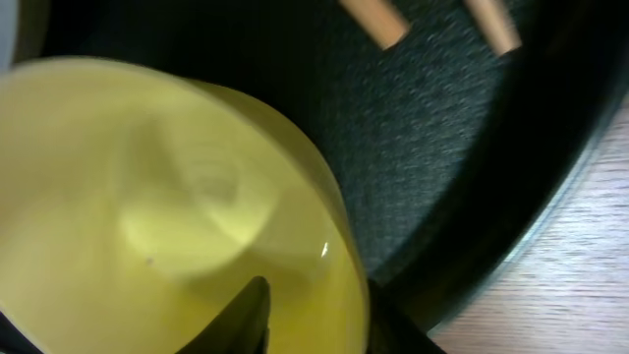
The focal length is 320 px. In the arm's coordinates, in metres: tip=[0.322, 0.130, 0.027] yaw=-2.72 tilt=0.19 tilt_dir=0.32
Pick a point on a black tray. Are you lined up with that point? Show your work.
Black tray: pixel (453, 131)
Spot straight below the gripper: (324, 245)
Gap right in the picture ~ 0.038 m
Gap up in the picture ~ 0.044 m
Picture right, in the arm's axes = (cos(yaw), sin(yaw)) = (cos(-2.72), sin(-2.72)) = (-0.912, -0.409)
Picture up, in the arm's axes = (-sin(yaw), cos(yaw)) = (0.409, -0.912)
Move = gap right * picture right + gap up * picture up = 0.038 * (-0.912, -0.409) + 0.044 * (0.409, -0.912) = (-0.017, -0.056) m
Target = tip + move = (0.322, 0.130) + (-0.017, -0.056) = (0.305, 0.074) m
Length of the move = sqrt((-0.017)**2 + (-0.056)**2) = 0.059 m
Lined up (within 0.02 m)? 0.059 >= 0.02, so no
